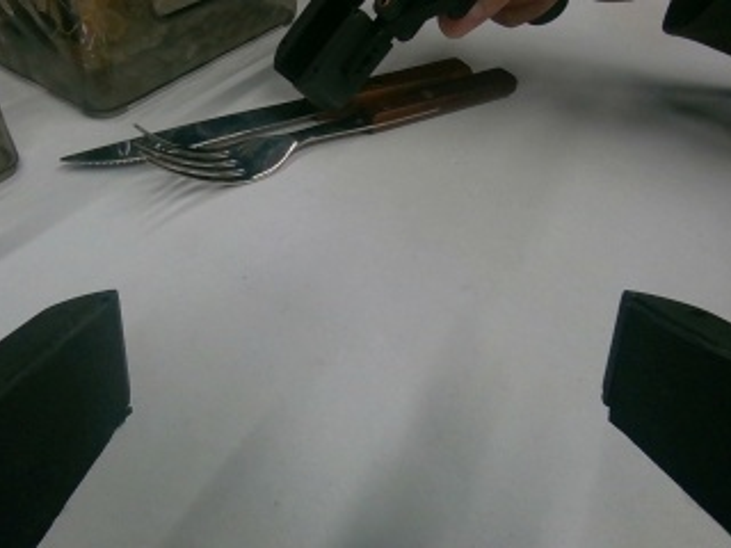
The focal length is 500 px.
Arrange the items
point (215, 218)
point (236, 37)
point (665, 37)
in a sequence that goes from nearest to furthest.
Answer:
point (215, 218), point (236, 37), point (665, 37)

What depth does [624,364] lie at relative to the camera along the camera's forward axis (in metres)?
0.089

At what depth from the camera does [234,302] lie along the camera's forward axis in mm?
156

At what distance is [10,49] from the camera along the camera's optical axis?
0.652 feet

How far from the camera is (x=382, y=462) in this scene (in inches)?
5.22

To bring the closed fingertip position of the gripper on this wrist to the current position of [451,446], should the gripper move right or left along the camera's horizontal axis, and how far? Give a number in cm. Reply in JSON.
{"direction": "right", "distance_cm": 2.4}

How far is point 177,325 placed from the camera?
14.6 centimetres

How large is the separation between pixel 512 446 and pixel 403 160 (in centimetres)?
12.9

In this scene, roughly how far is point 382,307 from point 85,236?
10.4 centimetres

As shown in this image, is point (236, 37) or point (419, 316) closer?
point (419, 316)

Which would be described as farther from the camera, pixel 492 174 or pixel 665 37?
pixel 665 37

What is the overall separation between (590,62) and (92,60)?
29.1 cm

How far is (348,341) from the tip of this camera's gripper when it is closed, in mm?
44

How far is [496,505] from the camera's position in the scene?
0.131 metres

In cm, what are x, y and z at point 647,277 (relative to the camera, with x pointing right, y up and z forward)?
(10.9, -0.1, 20.3)

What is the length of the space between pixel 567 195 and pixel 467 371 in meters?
0.112

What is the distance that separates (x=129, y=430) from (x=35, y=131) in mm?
139

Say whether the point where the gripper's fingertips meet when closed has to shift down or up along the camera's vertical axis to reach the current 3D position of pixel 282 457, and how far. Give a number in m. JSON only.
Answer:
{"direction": "down", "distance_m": 0.040}

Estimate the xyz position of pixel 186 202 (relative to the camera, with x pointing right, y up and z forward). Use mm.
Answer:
(-67, 27, 180)

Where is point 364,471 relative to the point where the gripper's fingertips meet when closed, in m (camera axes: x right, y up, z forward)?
(0.000, -0.044, 0.016)

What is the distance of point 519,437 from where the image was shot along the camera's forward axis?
0.146m

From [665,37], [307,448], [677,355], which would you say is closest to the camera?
[677,355]

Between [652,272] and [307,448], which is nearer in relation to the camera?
[307,448]

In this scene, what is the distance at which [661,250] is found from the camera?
0.216m

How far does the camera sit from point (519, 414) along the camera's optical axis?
0.494 ft

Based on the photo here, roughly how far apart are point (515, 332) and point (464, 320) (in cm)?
1.7

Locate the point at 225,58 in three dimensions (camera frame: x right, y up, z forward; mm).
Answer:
(-73, 111, 249)
